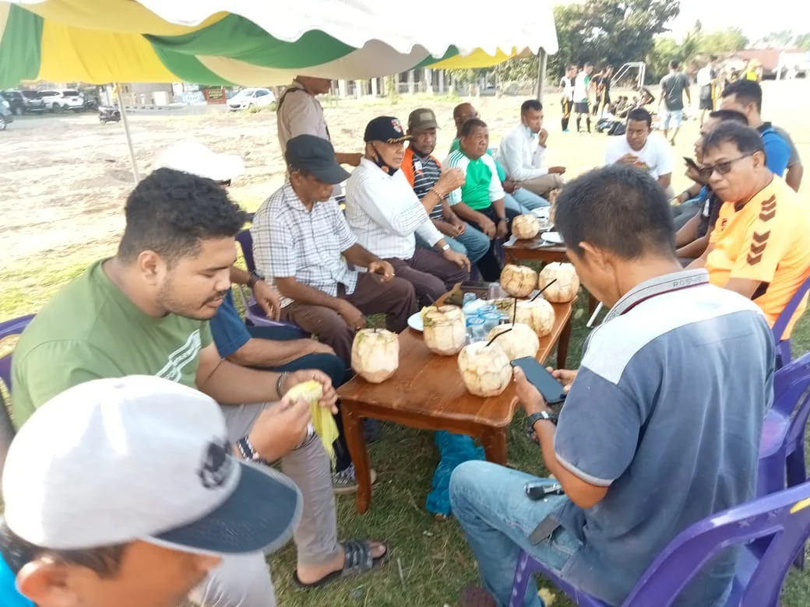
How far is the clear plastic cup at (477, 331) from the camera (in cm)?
264.6
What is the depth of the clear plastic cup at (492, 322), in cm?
269.3
